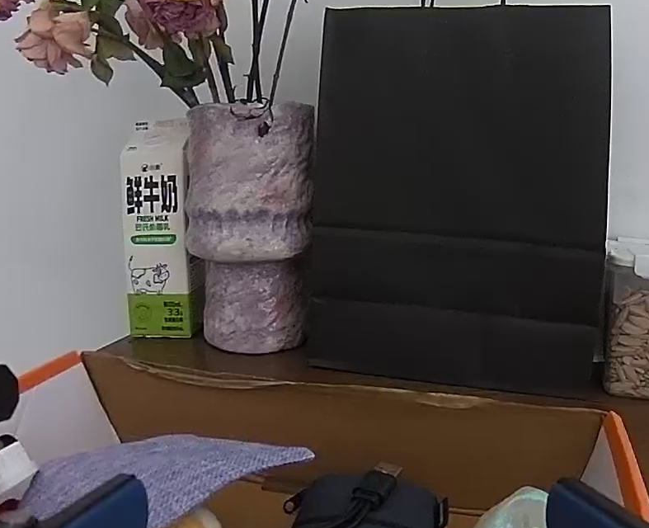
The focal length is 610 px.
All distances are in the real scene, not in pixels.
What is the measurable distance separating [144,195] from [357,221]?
237mm

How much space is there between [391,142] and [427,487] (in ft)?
0.978

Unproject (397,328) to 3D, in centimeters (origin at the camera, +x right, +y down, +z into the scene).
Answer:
(6.3, 5.6, 52.6)

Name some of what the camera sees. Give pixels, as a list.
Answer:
- cable (372, 488)

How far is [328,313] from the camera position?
548 mm

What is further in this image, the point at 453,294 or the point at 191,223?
the point at 191,223

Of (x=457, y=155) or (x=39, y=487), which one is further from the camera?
(x=457, y=155)

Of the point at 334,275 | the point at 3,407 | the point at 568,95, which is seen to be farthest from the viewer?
the point at 334,275

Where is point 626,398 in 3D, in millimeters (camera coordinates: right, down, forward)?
(259, 111, 473)

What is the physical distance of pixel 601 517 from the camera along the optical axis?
0.098m

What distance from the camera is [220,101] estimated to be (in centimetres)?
55.1

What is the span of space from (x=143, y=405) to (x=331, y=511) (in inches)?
6.50

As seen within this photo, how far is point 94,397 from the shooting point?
1.235 feet

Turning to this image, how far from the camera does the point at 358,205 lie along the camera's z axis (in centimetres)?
52.8

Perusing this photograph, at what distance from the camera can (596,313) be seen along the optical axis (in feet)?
1.510

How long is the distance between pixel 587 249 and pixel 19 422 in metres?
0.421

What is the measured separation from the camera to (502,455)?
0.303m

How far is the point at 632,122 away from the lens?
0.528 metres
